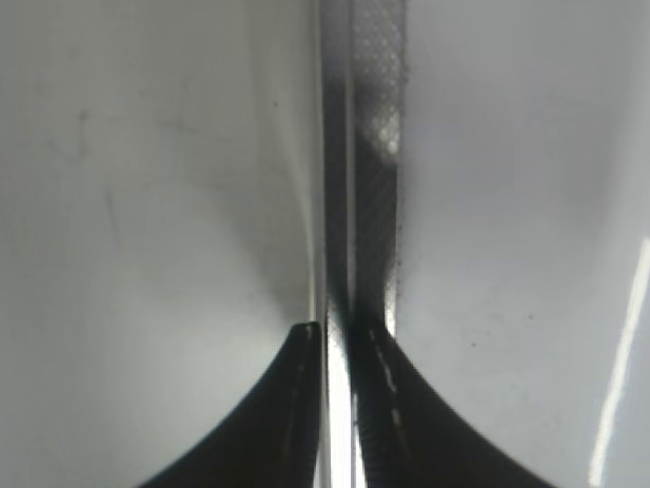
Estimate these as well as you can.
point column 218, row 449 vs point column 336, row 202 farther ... point column 336, row 202
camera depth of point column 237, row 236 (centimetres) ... 10.6
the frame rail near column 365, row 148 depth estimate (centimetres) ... 9.9
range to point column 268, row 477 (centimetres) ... 6.5
